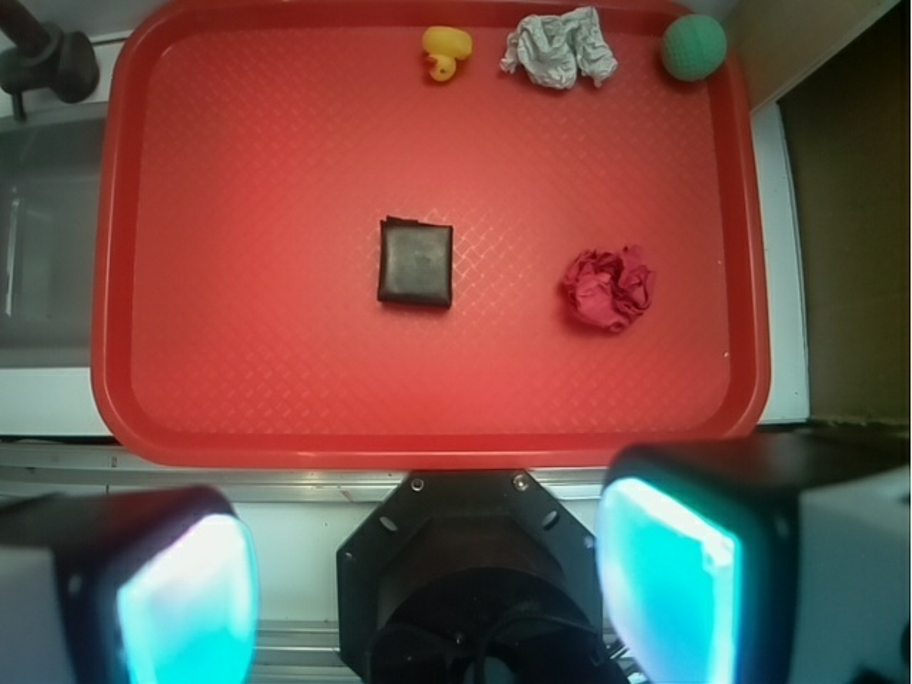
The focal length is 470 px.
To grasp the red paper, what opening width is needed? about 4.5 cm
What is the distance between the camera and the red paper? about 25.2 cm
